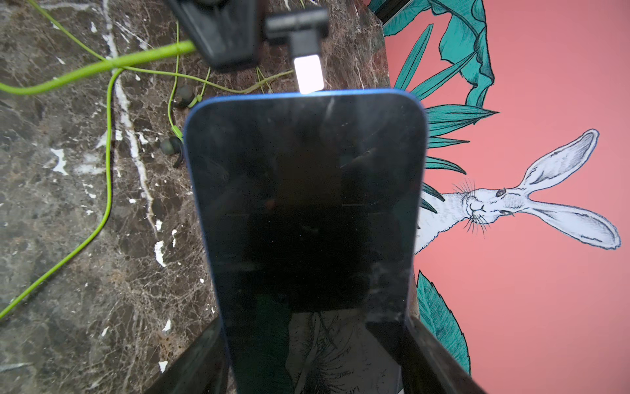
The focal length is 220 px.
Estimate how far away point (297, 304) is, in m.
0.08
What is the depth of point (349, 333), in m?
0.09
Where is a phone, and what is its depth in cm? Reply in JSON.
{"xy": [305, 168], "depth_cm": 6.8}
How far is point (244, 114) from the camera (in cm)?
6.2
